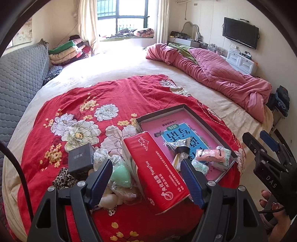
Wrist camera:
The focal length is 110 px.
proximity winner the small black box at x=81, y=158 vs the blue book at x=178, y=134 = small black box
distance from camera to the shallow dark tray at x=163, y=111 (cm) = 42.4
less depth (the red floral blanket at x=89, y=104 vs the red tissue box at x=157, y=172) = red tissue box
